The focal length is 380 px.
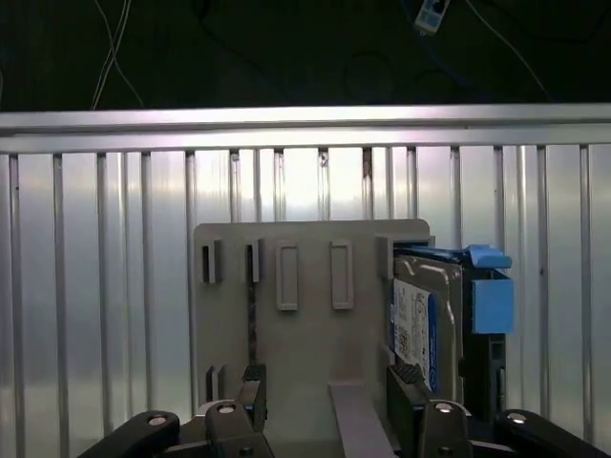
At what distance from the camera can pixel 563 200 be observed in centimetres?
34.4

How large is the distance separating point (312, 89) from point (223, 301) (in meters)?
1.000

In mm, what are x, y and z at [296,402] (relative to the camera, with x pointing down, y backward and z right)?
(149, -332, -6)

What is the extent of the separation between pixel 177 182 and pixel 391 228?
19.6cm

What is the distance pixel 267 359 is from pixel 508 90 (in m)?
1.233

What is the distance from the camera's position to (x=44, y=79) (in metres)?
1.193

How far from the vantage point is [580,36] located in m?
1.190

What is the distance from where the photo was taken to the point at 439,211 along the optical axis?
34.3 cm

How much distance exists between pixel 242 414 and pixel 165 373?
0.261m

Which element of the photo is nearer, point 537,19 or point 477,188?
point 477,188

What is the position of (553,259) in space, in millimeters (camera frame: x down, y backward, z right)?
(24, -344, 229)

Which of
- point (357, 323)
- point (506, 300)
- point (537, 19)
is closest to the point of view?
point (506, 300)

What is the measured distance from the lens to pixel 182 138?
0.341m

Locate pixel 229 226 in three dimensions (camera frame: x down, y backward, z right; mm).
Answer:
(-6, -333, -64)

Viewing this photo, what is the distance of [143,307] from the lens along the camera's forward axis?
34.0 cm

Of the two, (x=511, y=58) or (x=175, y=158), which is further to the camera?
(x=511, y=58)

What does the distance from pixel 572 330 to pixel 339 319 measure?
216 millimetres

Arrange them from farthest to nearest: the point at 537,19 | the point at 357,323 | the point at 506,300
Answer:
the point at 537,19 > the point at 357,323 > the point at 506,300

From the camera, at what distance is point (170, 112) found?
340 millimetres

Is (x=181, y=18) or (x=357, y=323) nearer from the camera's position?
(x=357, y=323)

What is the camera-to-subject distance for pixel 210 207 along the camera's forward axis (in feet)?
1.117

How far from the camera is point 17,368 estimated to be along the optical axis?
1.107 ft

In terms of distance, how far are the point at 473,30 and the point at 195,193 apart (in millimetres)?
1215
